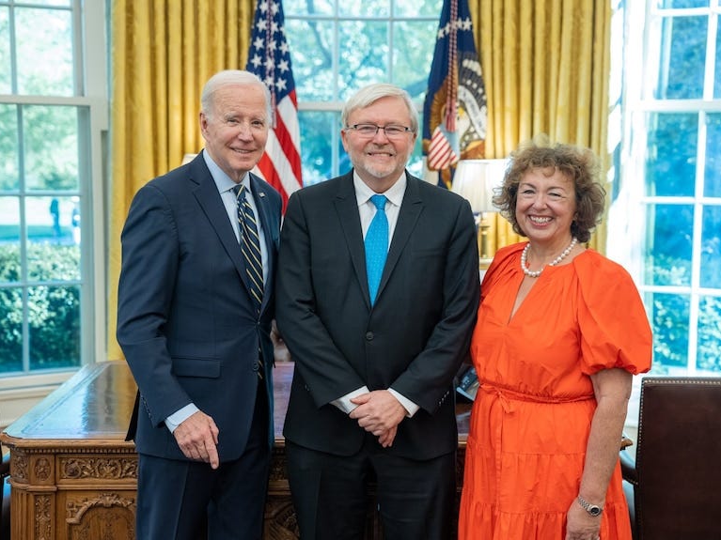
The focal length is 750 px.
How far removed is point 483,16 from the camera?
4.38 metres

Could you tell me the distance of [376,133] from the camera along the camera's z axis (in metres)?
1.89

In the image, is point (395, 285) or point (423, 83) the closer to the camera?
point (395, 285)

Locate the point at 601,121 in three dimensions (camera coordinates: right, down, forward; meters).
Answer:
(1.38, -0.85, 4.31)

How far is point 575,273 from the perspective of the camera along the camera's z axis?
5.93ft

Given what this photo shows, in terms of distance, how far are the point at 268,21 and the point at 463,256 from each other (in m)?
2.83

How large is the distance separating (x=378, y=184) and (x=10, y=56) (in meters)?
3.10

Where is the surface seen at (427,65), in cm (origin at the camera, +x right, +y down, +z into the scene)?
(42, -128, 471)

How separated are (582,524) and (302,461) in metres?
0.68

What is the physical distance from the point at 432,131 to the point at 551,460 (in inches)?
118

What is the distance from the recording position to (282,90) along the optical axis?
441cm

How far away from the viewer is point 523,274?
1915mm

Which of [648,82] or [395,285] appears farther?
[648,82]

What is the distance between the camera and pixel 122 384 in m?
2.72

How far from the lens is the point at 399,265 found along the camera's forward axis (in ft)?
6.14

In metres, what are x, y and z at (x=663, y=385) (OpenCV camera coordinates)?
(0.87, 0.33, 2.15)

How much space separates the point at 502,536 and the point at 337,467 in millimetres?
428

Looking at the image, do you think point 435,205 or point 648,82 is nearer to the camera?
point 435,205

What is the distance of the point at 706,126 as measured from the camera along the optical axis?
424 cm

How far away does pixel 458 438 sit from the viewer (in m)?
2.08

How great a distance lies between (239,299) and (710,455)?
55.5 inches
